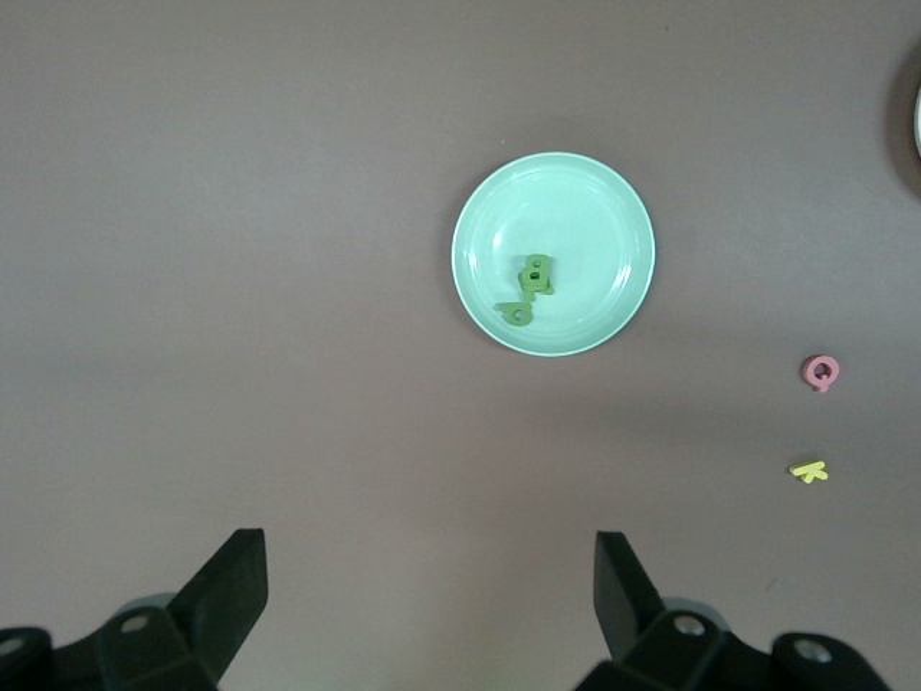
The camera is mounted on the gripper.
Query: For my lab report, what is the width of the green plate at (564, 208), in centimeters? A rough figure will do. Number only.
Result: 20
